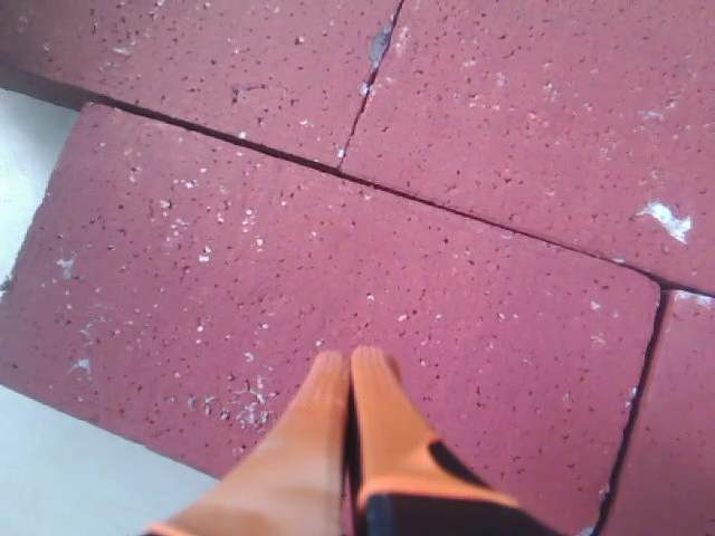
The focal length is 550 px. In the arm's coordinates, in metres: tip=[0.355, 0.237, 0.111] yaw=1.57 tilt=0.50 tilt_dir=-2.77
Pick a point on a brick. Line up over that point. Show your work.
Brick: pixel (192, 262)
Going straight down, the gripper lands at: (392, 358)
Error right in the picture ≈ -0.078 m
Error up in the picture ≈ 0.033 m
Picture right, in the arm's axes = (cos(yaw), sin(yaw)) = (cos(1.57), sin(1.57)) = (0.001, 1.000)
Picture up, in the arm's axes = (-sin(yaw), cos(yaw)) = (-1.000, 0.001)
Move = error right × picture right + error up × picture up = -0.078 × (0.001, 1.000) + 0.033 × (-1.000, 0.001) = (-0.033, -0.078) m
New position = tip + move = (0.355, 0.237) + (-0.033, -0.078) = (0.322, 0.159) m
Distance to move = √((-0.033)² + (-0.078)²) = 0.085 m
Lined up before moving (within 0.02 m)? 0.085 ≥ 0.02, so no
